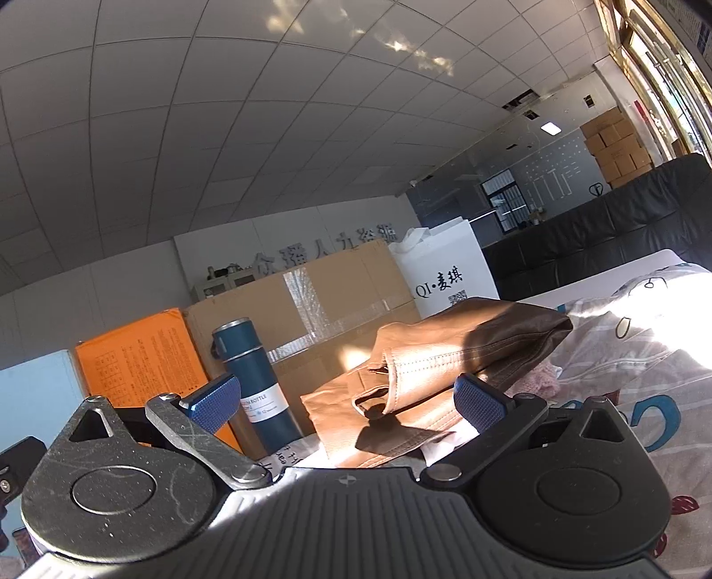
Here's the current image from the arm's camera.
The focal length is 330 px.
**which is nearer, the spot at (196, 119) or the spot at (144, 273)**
the spot at (196, 119)

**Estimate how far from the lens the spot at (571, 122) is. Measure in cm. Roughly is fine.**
approximately 430 centimeters

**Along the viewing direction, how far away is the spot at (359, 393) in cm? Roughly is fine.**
approximately 29 centimeters

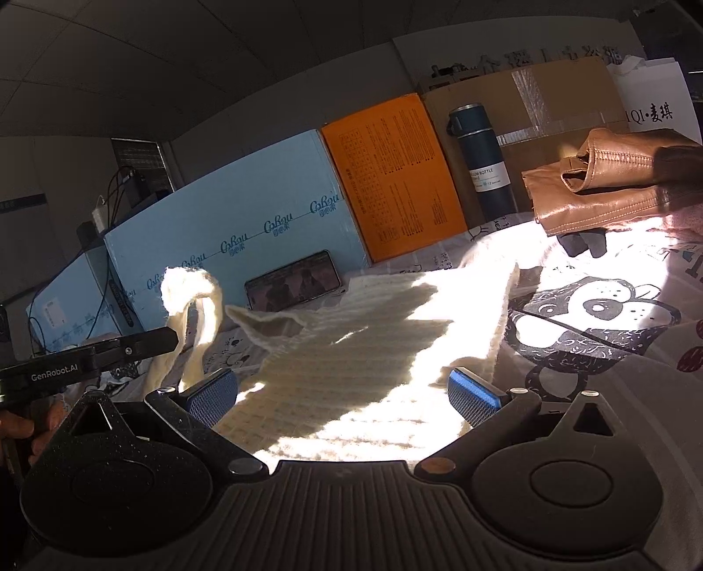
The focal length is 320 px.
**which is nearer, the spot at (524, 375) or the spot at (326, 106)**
the spot at (524, 375)

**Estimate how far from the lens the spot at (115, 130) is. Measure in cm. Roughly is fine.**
approximately 268 centimeters

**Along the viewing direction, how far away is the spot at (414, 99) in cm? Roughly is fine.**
approximately 50 centimeters

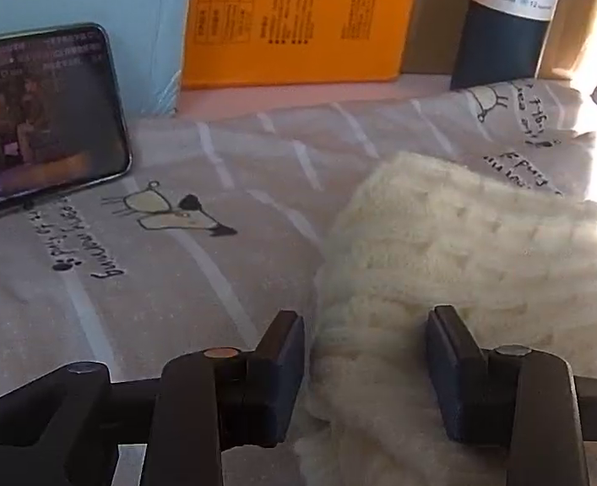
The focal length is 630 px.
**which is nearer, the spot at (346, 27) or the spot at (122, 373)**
the spot at (122, 373)

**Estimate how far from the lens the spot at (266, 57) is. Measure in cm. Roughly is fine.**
approximately 41 centimeters

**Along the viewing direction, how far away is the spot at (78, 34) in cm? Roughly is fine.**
approximately 27 centimeters

